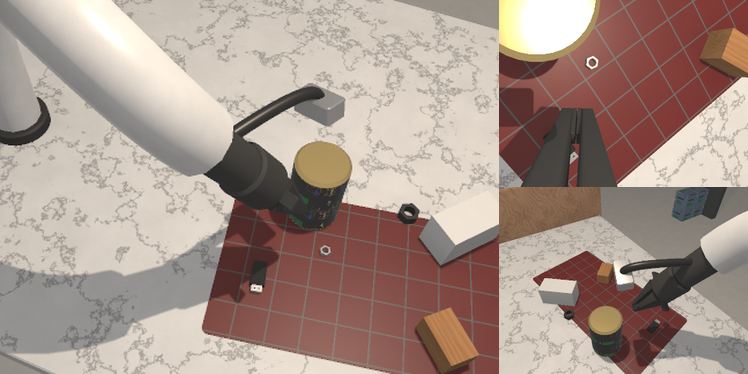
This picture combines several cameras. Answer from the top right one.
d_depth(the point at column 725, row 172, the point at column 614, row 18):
108 millimetres
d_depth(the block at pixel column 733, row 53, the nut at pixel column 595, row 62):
37 millimetres
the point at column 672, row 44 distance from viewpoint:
265 millimetres
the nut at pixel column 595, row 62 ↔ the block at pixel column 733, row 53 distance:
165 millimetres
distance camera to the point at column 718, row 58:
259 millimetres
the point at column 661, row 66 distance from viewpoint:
264 millimetres
